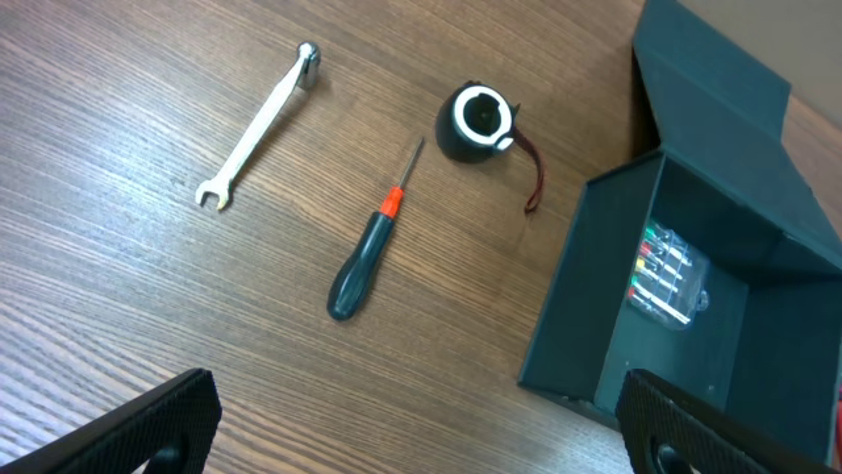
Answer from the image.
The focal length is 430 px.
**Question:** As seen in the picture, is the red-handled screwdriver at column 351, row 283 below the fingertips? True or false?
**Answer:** False

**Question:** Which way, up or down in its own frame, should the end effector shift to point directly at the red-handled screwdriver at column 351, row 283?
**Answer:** Down

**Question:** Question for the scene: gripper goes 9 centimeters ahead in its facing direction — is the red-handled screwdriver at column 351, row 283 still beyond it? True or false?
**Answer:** True

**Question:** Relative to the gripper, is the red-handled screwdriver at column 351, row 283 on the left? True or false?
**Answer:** True

